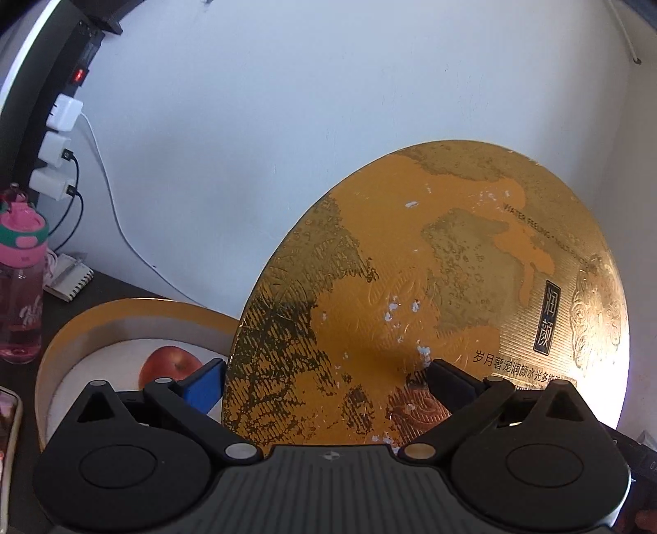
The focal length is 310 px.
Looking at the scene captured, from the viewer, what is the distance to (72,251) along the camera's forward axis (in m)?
0.39

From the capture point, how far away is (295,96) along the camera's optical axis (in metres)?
0.42

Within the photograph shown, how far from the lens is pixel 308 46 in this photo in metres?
0.39

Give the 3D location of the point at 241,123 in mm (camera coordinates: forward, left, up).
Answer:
(416, 144, 261)

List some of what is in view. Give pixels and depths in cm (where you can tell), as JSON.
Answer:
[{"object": "apple", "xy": [170, 366]}, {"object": "box", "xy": [135, 321], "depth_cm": 31.9}]

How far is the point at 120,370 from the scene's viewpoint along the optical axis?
0.927 feet

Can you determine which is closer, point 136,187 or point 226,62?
point 226,62

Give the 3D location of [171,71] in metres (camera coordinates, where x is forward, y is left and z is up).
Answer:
(0.331, 0.250, 0.336)

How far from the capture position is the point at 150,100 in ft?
1.12

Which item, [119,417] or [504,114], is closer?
[119,417]

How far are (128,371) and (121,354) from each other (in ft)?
0.09

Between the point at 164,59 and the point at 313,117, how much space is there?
274mm

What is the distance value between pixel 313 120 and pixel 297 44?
0.469ft

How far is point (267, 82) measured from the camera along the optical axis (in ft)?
1.30

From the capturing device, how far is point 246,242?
51.0cm

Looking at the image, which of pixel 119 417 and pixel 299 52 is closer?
pixel 119 417

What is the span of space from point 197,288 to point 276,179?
23.8 cm

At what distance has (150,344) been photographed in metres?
0.34
